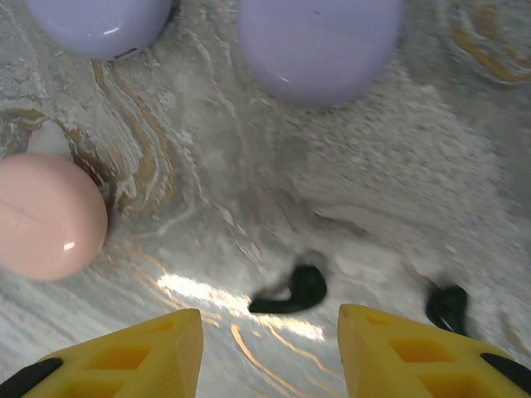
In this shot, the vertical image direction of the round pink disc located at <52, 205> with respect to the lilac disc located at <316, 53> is down.
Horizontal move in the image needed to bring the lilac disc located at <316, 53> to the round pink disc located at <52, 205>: left.
